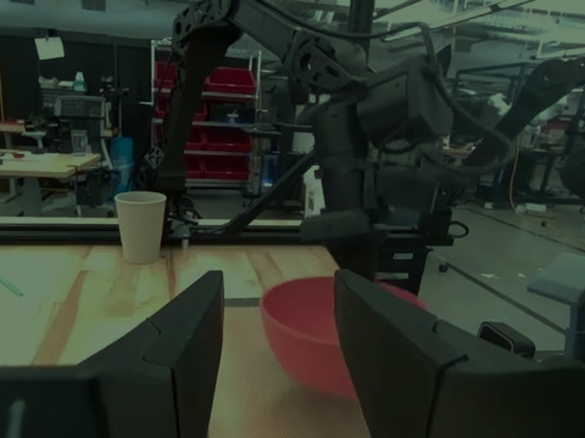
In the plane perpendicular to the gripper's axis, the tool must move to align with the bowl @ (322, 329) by 6.8 cm right and 18.8 cm down.
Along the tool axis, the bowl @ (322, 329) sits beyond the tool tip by 25.1 cm.
